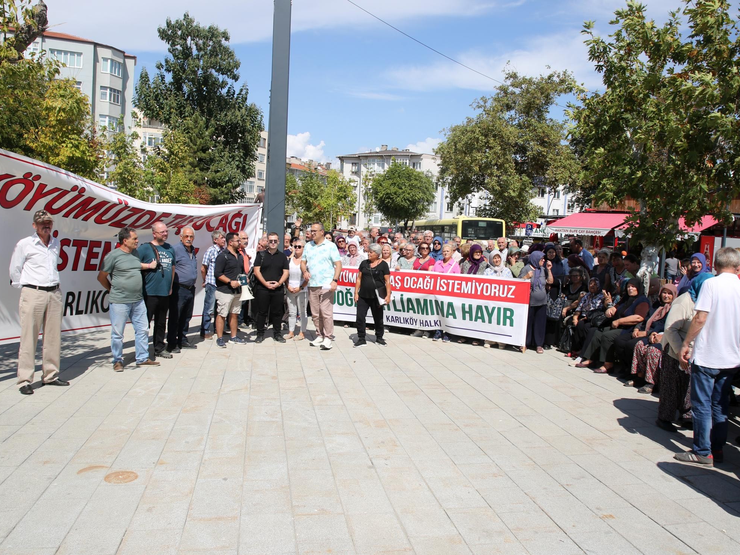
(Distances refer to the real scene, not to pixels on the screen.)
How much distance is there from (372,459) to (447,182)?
91.9 ft

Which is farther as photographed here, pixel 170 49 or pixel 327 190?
pixel 327 190

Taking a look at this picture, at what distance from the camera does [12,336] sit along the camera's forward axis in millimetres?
6931

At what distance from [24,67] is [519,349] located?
8463 millimetres

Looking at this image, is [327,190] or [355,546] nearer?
[355,546]

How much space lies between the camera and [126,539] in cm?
359

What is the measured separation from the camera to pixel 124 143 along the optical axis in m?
22.1

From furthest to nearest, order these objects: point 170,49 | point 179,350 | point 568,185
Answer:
point 170,49
point 568,185
point 179,350

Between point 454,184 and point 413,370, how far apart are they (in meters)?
22.9

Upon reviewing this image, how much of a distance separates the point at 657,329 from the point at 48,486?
7076 millimetres

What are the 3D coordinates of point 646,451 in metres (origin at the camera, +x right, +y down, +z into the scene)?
(2.63, 1.66, 5.52)

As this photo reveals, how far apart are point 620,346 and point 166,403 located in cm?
615

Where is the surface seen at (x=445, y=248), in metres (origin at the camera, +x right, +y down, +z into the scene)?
(1.48, -0.57, 11.20)

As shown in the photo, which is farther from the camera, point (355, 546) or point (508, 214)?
point (508, 214)

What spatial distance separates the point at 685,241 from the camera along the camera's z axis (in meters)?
10.5

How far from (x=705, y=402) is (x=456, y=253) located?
685 cm

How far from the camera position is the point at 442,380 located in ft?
25.8

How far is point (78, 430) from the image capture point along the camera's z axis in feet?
17.9

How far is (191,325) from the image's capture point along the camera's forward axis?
11843 millimetres

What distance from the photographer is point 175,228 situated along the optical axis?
9807 millimetres

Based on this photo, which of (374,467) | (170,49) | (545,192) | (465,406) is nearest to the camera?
(374,467)

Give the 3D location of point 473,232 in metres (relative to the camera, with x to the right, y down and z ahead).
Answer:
(6.64, -2.91, 37.06)

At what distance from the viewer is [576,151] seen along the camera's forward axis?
42.5m
